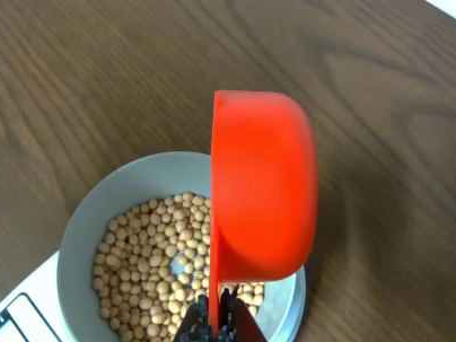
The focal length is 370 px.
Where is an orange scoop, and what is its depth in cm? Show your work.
Position in the image: (263, 212)
Opposite edges: (211, 210), (316, 212)
Span in the image = sqrt((316 - 211)^2 + (212 - 210)^2) = 105 px
Actual span: about 2.8 cm
Distance = focal length * actual span / span in the image = 370 * 2.8 / 105 = 9.9 cm
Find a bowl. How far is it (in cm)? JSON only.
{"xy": [166, 174], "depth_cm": 21.1}
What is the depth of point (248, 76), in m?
0.311
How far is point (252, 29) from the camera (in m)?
0.327
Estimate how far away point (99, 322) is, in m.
0.197
